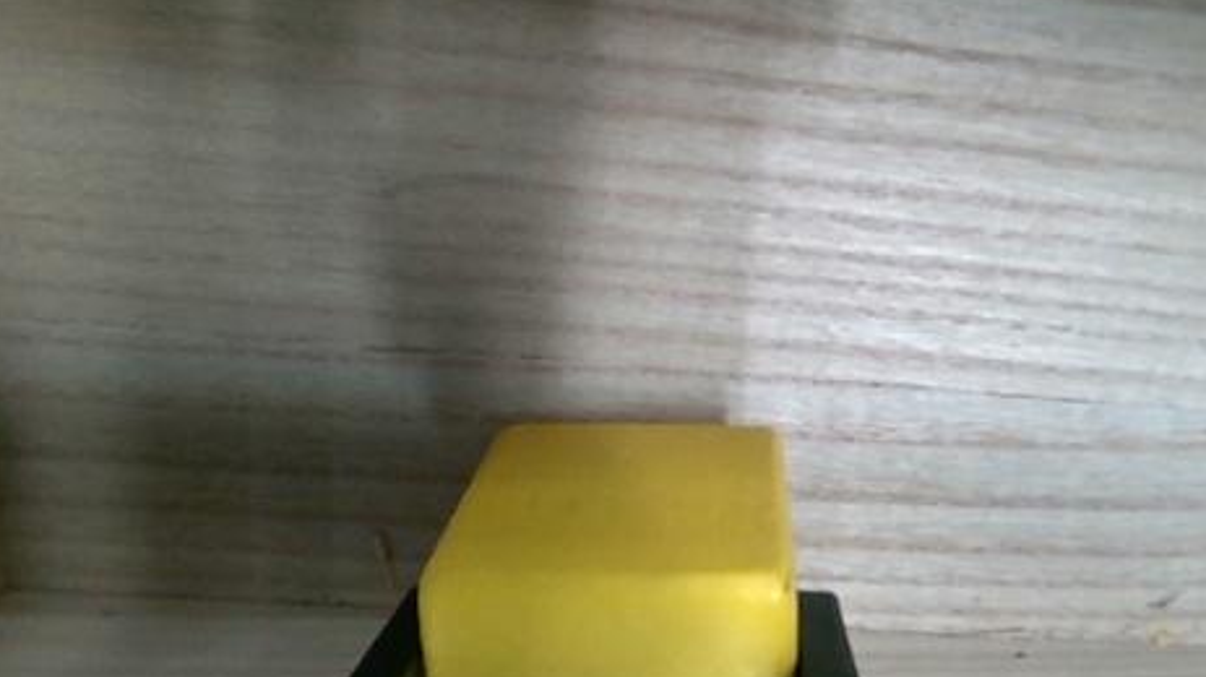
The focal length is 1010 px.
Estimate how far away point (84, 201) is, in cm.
17.8
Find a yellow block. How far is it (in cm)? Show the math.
Pixel: (610, 647)
Endpoints: (423, 652), (795, 652)
Span in the image = 795 − 423 = 372 px
Actual span ≈ 4.9 cm
Distance from the camera = focal length × actual span / span in the image = 1010 × 4.9 / 372 = 13.3 cm
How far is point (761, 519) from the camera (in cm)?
14.4
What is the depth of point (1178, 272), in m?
0.192
